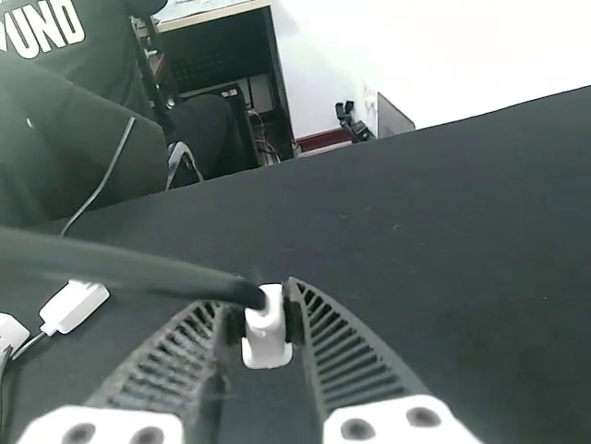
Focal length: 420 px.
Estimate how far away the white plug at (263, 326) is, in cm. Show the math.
True span: about 1.1 cm
Endpoints: (245, 326), (285, 326)
Apparent span = 285 - 245 = 40 px
Depth = focal length * true span / apparent span = 420 * 1.1 / 40 = 11.6 cm
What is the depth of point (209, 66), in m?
1.594
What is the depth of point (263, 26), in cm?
153.1
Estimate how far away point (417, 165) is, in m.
0.407
